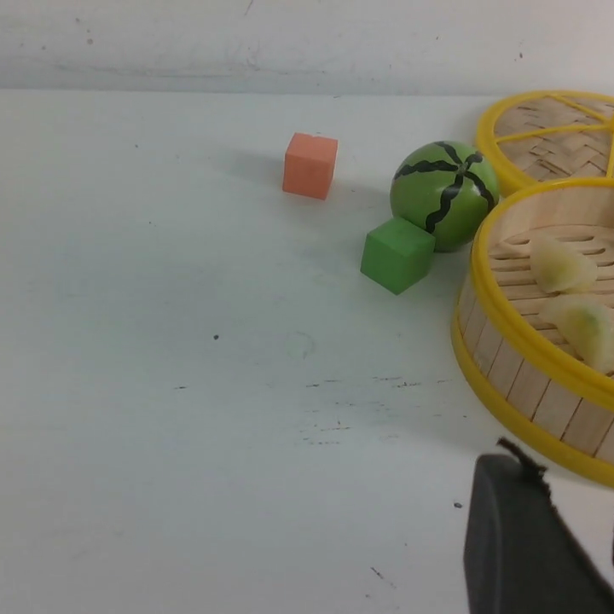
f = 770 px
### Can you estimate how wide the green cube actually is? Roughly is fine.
The real-world width of the green cube is close to 5 centimetres.

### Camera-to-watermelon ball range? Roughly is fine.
The camera is separated from the watermelon ball by 52 centimetres.

